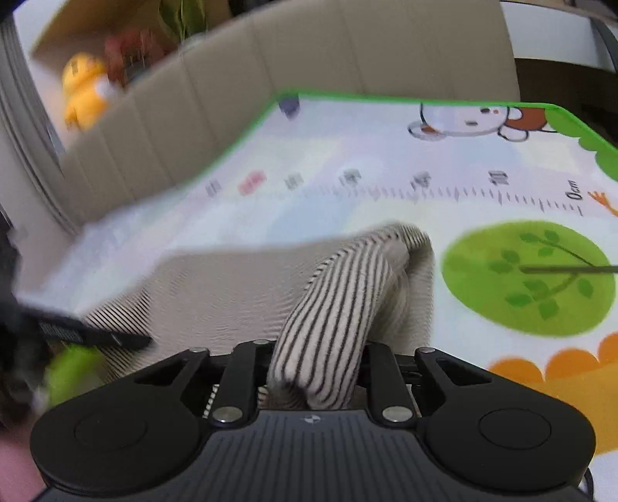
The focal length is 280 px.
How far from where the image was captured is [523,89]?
42.0 centimetres

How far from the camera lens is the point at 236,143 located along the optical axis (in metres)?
0.58

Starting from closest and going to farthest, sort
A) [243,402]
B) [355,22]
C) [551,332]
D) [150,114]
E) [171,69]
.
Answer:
[243,402] < [551,332] < [355,22] < [171,69] < [150,114]

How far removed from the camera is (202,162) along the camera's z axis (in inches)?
26.24

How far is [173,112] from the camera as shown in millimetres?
588

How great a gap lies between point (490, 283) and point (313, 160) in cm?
35.9

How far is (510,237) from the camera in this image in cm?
20.9

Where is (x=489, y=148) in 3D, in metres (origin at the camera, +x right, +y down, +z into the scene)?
(0.252, -0.162, 0.328)

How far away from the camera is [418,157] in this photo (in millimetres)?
365

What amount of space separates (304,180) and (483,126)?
310 millimetres

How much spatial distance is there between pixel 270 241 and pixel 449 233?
196mm

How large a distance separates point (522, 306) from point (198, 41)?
0.75 m

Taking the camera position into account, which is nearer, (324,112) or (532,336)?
(532,336)

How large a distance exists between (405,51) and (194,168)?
57.2cm

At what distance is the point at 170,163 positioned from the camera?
0.68m

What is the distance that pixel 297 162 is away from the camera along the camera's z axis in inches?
18.75

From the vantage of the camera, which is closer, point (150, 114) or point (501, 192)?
point (501, 192)

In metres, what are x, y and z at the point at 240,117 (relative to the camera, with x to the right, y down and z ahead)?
(-0.159, -0.327, 0.581)

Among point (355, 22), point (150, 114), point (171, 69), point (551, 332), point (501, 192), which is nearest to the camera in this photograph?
point (551, 332)

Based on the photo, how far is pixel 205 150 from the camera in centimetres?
64.4

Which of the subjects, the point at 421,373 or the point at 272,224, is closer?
the point at 421,373

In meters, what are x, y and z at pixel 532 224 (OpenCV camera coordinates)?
(0.206, -0.036, 0.209)

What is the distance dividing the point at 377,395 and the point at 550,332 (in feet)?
0.51
